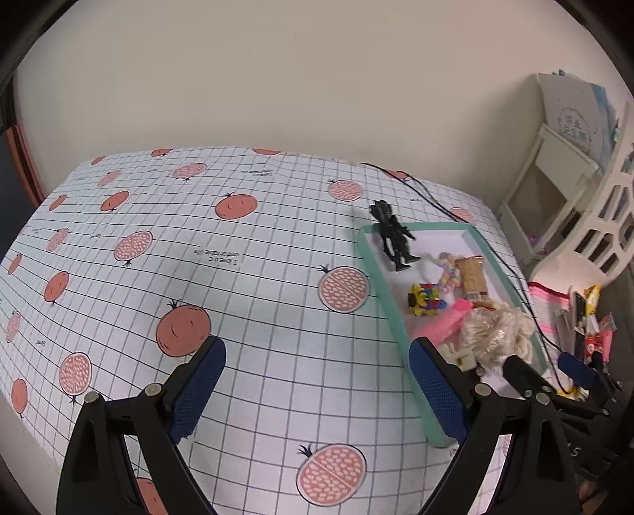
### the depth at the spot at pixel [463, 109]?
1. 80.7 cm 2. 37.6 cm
2

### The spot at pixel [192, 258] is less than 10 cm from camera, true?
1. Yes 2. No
2

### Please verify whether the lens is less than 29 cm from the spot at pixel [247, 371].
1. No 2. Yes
2

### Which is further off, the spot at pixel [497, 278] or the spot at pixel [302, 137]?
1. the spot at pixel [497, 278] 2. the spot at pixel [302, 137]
2

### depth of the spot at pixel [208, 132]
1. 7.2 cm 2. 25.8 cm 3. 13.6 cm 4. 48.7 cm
4

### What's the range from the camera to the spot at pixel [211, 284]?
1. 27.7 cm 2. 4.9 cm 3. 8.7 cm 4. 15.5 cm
1

